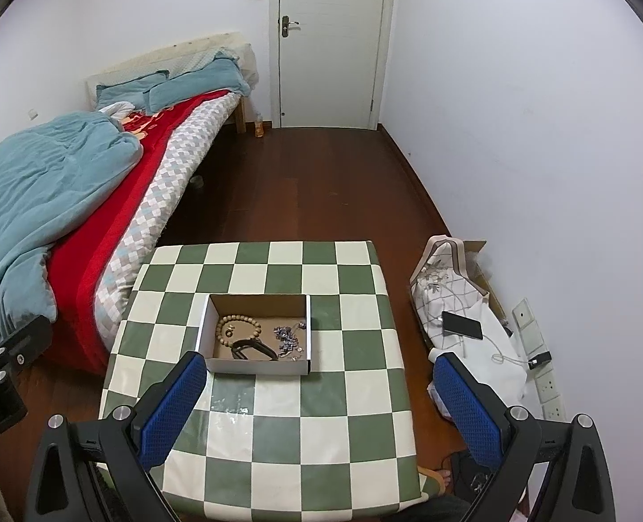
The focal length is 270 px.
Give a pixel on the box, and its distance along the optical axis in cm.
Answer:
[259,367], 39.7 cm

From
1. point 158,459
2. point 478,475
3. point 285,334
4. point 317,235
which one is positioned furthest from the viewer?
point 317,235

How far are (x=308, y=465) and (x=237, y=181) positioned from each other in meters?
1.572

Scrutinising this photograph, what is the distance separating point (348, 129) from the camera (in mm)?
2257

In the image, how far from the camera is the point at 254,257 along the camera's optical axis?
0.600 metres

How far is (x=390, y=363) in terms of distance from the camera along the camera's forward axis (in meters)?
0.450

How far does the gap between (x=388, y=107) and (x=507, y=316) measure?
1859 millimetres

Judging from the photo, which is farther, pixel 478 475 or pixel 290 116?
pixel 290 116

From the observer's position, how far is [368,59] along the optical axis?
1752 millimetres

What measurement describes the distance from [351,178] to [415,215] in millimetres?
473

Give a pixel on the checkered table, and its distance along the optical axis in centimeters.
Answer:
(277,440), 35.2 centimeters

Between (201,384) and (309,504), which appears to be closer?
(201,384)

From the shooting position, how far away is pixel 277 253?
2.009 feet

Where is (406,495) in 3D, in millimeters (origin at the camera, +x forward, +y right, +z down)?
(291, 134, 360)

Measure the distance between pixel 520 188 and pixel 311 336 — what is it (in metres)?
0.822

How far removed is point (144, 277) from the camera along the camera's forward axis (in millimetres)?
546

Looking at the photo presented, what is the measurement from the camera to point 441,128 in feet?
3.989

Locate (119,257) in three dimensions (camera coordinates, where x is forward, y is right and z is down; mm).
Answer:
(559, -513, -17)

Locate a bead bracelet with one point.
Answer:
(238,326)

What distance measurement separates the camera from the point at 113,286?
1.677 ft
